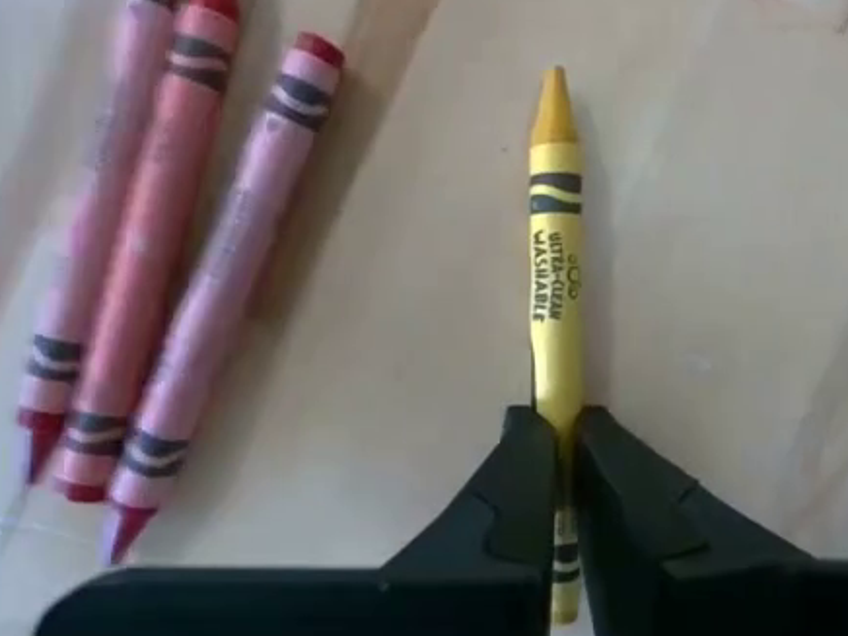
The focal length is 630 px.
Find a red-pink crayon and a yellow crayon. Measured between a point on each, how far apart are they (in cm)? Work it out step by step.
Red-pink crayon: pixel (209, 319), depth ≈ 9.6 cm
Yellow crayon: pixel (553, 135), depth ≈ 9.7 cm
Difference across the image ≈ 6.0 cm
Depth difference = 9.7 - 9.6 = 0.1 cm
Total distance = √(difference across the image² + depth difference²) = √(6.0² + 0.1²) = 6.0 cm
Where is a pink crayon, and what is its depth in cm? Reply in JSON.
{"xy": [131, 106], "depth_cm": 9.6}
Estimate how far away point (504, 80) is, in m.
0.102
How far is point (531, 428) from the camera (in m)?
0.096
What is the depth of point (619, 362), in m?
0.106
